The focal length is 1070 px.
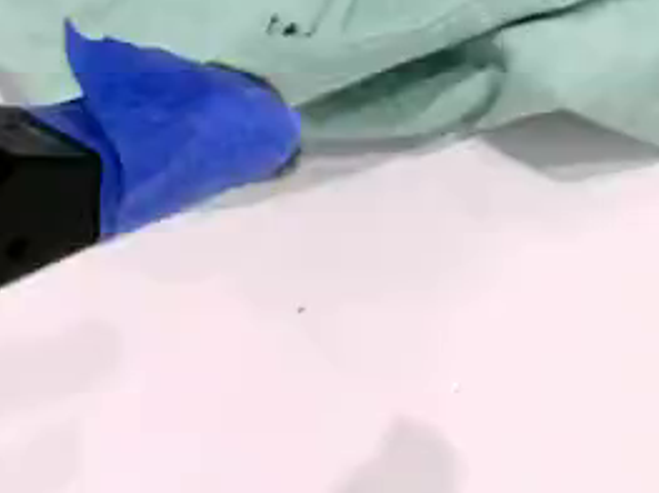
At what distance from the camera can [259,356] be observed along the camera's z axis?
9.02 inches

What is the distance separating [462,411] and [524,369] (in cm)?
1.5

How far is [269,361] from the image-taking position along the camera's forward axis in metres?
0.228

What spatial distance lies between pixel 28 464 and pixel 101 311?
0.036m

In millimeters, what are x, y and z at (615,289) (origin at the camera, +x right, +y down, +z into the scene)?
(55, 9, 208)

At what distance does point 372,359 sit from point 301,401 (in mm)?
17

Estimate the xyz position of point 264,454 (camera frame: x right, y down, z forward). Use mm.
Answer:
(-13, 45, 223)

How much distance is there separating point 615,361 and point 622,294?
0.046 feet

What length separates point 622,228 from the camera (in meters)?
0.211

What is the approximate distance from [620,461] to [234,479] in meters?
0.075

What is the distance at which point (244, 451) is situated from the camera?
0.737 ft

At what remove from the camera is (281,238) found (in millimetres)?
235

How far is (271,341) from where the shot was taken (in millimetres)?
229

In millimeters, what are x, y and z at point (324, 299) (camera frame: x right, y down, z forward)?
(-1, 12, 227)

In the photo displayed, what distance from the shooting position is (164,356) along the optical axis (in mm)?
236

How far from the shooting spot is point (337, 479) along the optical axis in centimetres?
21.7

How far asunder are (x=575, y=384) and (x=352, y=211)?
0.200 feet

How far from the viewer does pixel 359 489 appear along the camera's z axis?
0.706ft
